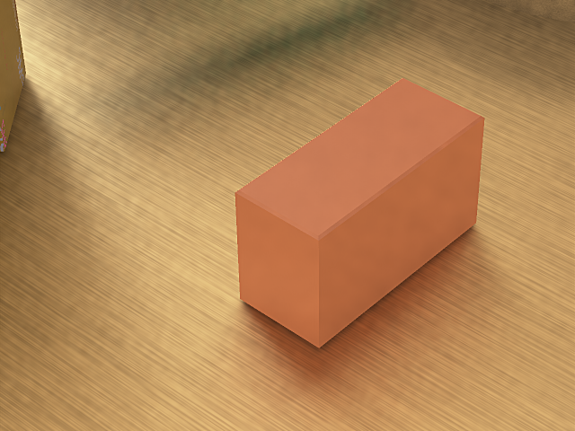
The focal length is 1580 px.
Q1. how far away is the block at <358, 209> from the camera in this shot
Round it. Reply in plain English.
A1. Roughly 54 centimeters from the viewpoint.

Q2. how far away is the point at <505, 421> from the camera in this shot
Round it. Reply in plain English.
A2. Roughly 53 centimeters from the viewpoint.

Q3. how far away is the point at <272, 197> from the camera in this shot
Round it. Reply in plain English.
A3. Roughly 54 centimeters from the viewpoint.

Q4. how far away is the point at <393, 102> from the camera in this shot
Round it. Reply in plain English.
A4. Roughly 59 centimeters from the viewpoint.

